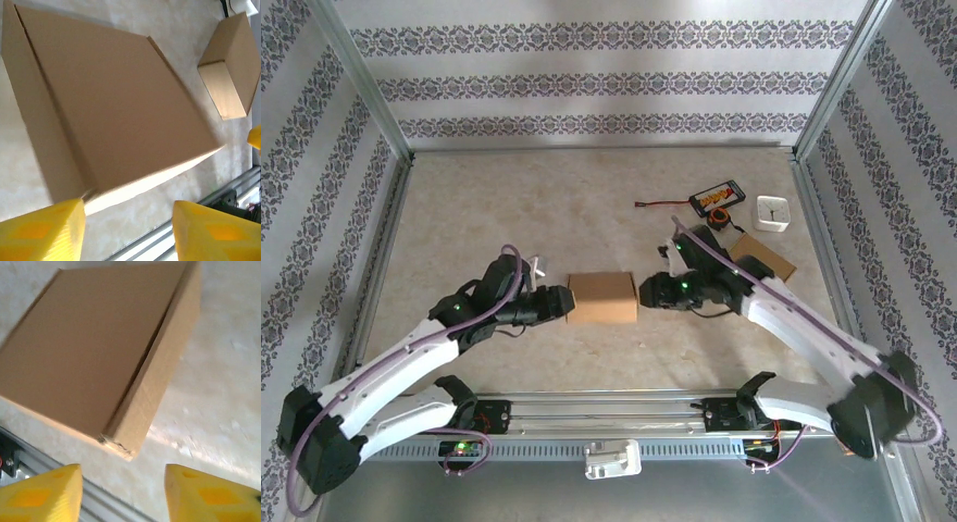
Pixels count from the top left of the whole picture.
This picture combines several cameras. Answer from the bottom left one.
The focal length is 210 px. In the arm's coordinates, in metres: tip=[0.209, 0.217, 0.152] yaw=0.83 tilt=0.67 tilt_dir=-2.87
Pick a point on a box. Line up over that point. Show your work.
Box: at (95, 348)
Where the gripper would land: (203, 415)
Offset right in the image ≈ -0.055 m
Offset up in the image ≈ 0.060 m
Image right, in the arm's axes = (cos(yaw), sin(yaw)) = (cos(0.83), sin(0.83)) = (0.675, 0.738)
Image up, in the arm's axes = (-sin(yaw), cos(yaw)) = (-0.738, 0.675)
Move = offset right · image right + offset up · image up = -0.055 · (0.675, 0.738) + 0.060 · (-0.738, 0.675) = (-0.081, 0.000) m
New position = tip + move = (0.209, 0.217) + (-0.081, 0.000) = (0.128, 0.217) m
Length of the move = √((-0.081)² + 0.000²) = 0.081 m
Already lined up (within 0.02 m)? 0.081 ≥ 0.02, so no
